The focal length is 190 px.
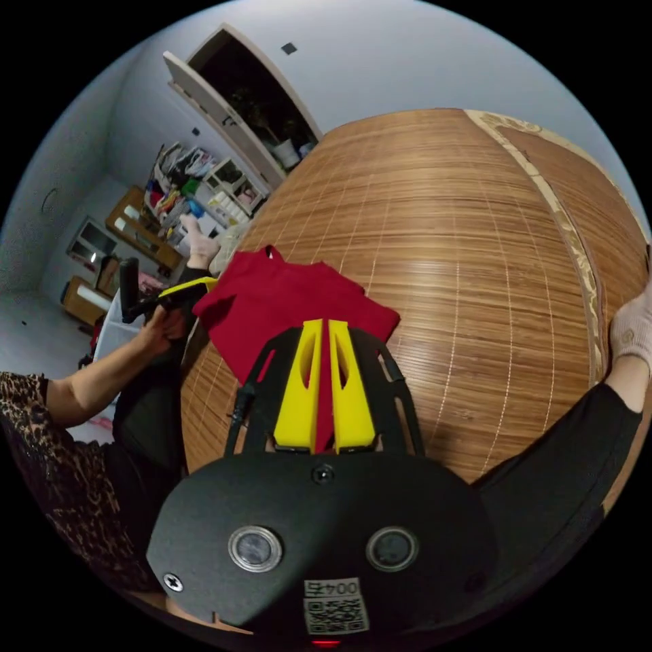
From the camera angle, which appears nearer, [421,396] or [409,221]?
[421,396]

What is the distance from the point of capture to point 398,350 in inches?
8.77

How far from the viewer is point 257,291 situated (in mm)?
371

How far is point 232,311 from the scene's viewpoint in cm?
38.8

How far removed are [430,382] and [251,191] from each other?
2.859 metres

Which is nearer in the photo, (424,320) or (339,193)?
(424,320)

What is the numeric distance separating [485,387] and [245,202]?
9.290ft

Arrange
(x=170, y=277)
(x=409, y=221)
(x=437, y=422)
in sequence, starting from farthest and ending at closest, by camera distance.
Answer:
(x=170, y=277)
(x=409, y=221)
(x=437, y=422)

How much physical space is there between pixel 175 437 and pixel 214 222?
2.702 m

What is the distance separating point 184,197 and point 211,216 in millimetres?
482

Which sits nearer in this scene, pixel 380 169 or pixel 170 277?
pixel 380 169

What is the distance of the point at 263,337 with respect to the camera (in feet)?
1.039

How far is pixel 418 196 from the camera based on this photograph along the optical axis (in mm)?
297

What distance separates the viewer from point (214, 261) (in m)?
0.682

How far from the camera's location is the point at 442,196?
271 mm

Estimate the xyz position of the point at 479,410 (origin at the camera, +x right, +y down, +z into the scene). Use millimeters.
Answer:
(163, 86, 155)

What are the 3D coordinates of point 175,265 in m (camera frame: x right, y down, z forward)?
(-3.374, -1.435, 3.269)

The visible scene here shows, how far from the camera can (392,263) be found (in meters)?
0.271

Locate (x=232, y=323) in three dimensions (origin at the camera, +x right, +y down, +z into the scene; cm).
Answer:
(-20.1, -1.5, 37.1)

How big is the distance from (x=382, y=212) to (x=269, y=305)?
0.282 meters

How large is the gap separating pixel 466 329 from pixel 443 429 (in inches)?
4.63

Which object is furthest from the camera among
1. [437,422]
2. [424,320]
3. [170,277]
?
[170,277]

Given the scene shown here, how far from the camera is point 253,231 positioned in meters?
0.528
